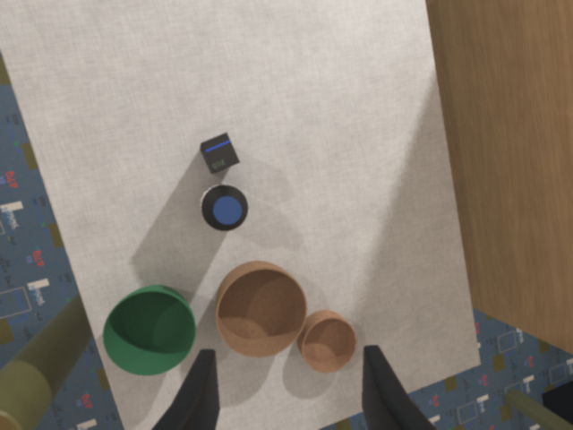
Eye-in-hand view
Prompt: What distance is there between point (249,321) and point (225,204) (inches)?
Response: 8

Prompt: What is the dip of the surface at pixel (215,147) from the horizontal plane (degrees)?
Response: 0

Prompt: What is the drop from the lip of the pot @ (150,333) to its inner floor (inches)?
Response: 2

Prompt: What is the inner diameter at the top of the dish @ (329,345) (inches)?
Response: 3

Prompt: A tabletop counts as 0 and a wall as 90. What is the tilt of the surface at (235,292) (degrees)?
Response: 0

